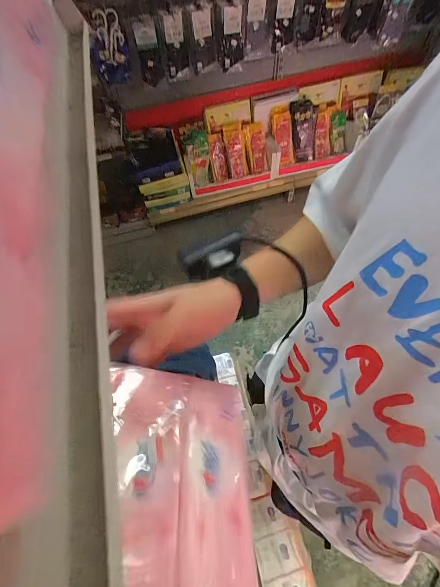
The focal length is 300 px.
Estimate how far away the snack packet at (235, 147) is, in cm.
171.1
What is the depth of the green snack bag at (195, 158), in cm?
167.8
